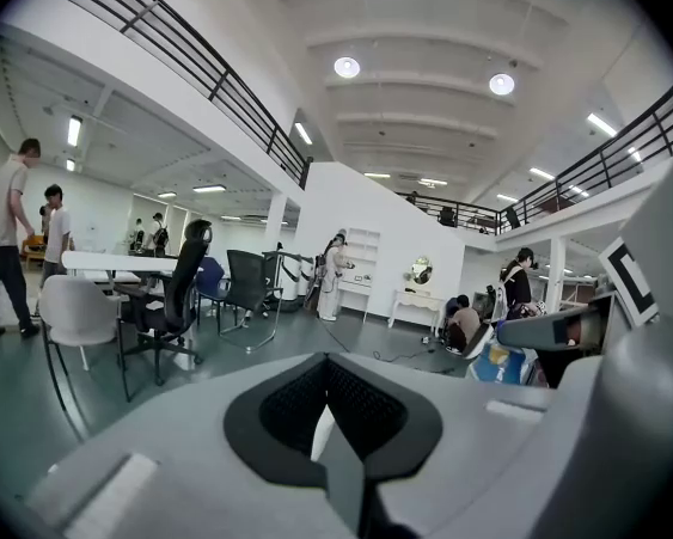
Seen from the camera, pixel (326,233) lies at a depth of 433 cm.
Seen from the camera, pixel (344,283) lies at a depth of 348 cm.
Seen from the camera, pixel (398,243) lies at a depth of 396 cm.
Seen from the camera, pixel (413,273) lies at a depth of 387 cm.
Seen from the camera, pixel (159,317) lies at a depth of 88 cm.
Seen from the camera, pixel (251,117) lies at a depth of 241 cm.
